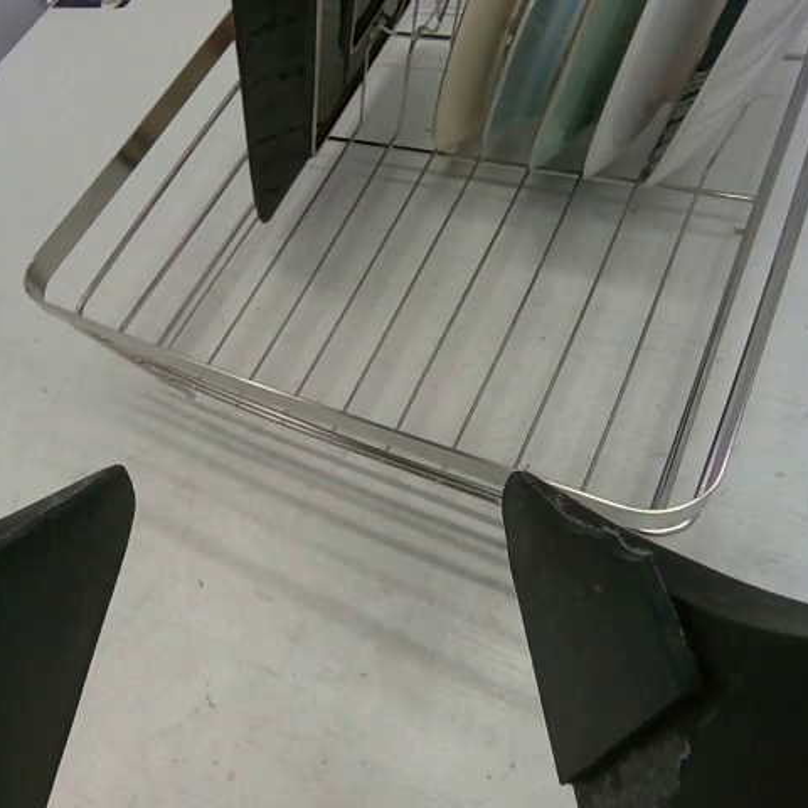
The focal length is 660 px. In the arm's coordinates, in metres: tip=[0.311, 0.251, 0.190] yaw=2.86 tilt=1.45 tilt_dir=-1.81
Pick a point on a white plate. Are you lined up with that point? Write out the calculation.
White plate: at (674, 29)
Spot straight below the gripper: (440, 650)
Offset right in the image ≈ 0.125 m
Offset up in the image ≈ 0.190 m
Image right, in the arm's axes = (cos(yaw), sin(yaw)) = (cos(2.86), sin(2.86)) = (-0.961, 0.278)
Image up, in the arm's axes = (-sin(yaw), cos(yaw)) = (-0.278, -0.961)
Move = offset right × image right + offset up × image up = 0.125 × (-0.961, 0.278) + 0.190 × (-0.278, -0.961) = (-0.173, -0.148) m
New position = tip + move = (0.311, 0.251) + (-0.173, -0.148) = (0.138, 0.103) m
Distance to move = √((-0.173)² + (-0.148)²) = 0.228 m
Lined up (within 0.02 m)? 0.228 ≥ 0.02, so no
